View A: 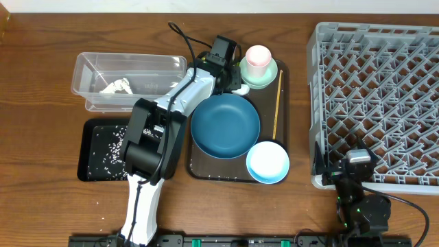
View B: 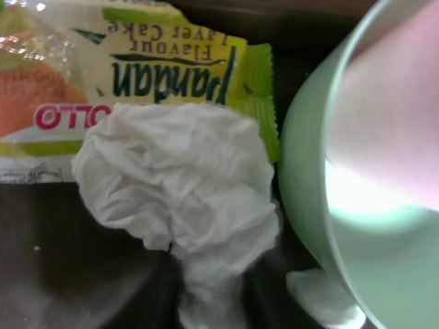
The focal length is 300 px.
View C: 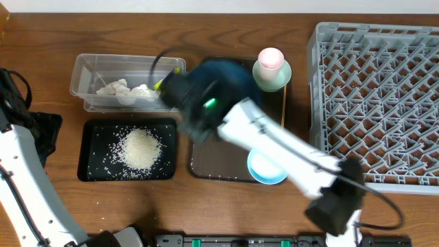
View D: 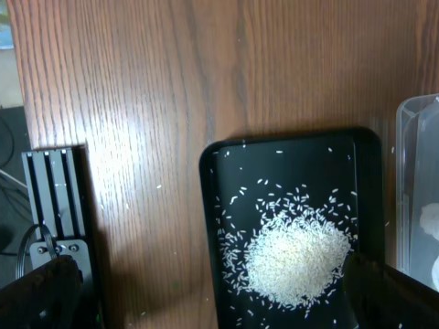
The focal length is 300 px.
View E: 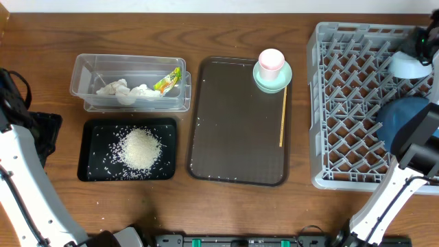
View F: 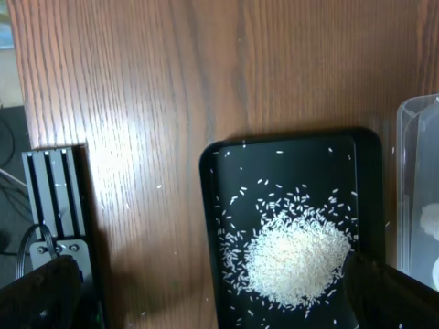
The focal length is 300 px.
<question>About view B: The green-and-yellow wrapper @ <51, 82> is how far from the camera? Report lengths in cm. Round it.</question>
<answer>8 cm.</answer>
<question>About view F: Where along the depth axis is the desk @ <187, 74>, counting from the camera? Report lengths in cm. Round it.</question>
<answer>34 cm.</answer>
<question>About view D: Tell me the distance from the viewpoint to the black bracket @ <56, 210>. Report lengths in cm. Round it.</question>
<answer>33 cm.</answer>
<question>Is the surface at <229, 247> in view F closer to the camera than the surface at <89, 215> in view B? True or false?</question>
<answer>False.</answer>
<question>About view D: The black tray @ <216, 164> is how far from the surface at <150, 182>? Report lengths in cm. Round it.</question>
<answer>8 cm.</answer>
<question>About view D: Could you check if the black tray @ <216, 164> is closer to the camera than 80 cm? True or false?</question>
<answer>True.</answer>
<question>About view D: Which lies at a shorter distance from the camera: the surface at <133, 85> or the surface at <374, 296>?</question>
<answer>The surface at <374, 296>.</answer>
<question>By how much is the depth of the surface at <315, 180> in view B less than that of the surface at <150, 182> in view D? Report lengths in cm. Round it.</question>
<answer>27 cm.</answer>
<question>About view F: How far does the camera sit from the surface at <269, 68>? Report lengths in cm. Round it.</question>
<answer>34 cm.</answer>
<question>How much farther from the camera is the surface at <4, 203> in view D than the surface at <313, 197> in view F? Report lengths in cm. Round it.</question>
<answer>86 cm.</answer>
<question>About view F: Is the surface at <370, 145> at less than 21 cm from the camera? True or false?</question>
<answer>False.</answer>
